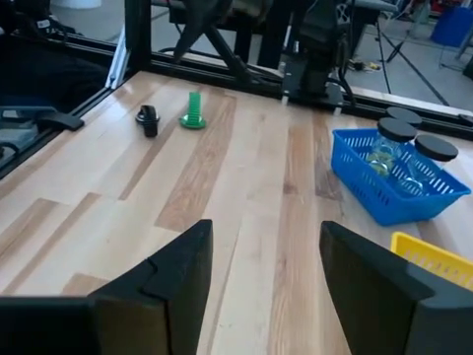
How far is the green clip from where the picture was taken?
The camera is 510 millimetres from the green clip.
Does the green clip appear on the left or right relative to the tool tip?
Going by the photo, left.
Which side of the fingers is the blue tray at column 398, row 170 on, and how far over?
About 207 millimetres right.
Estimate the camera's range to the blue tray.
Depth: 430 millimetres.
